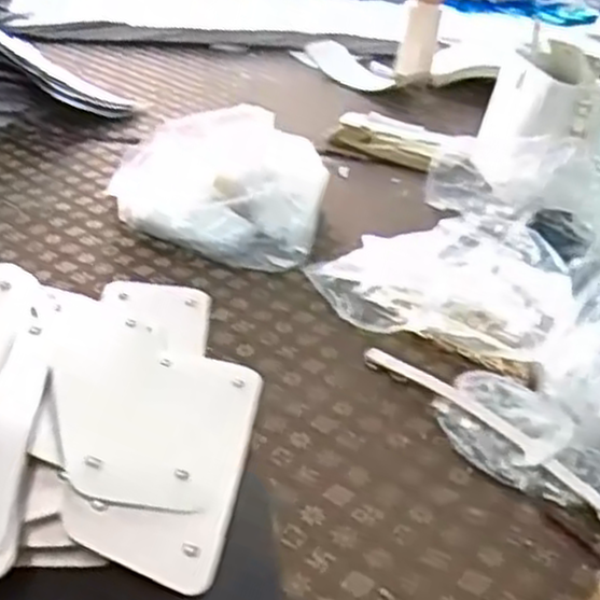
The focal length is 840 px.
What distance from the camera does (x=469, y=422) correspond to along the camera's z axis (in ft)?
2.664

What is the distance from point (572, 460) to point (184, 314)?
1.385ft

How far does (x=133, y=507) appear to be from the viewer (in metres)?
0.646

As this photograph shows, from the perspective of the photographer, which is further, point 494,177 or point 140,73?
point 140,73

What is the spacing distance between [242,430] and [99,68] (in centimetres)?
113.1

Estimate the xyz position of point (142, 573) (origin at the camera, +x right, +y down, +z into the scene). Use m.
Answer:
(-0.113, 0.197, 0.609)

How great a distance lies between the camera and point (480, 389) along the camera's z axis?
2.771ft

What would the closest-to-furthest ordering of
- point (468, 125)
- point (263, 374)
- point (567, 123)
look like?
1. point (263, 374)
2. point (567, 123)
3. point (468, 125)

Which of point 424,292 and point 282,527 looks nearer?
point 282,527

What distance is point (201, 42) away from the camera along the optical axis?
1.950m

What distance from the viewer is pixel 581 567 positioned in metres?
0.694

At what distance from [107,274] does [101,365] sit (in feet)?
0.800

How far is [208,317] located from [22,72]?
2.084ft

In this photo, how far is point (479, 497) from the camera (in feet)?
2.464

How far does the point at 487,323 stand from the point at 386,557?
12.19 inches

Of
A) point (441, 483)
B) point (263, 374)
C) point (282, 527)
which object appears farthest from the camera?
point (263, 374)

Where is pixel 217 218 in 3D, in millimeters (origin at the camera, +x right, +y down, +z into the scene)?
(-105, -104, 1059)

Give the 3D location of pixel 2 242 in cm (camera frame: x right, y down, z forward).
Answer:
(-37.3, -7.1, 103.3)

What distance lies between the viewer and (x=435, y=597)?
0.658m

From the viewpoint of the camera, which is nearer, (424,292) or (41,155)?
(424,292)

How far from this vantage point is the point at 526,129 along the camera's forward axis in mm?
1264

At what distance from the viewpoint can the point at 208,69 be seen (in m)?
1.777

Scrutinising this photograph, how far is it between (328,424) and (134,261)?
35.7cm
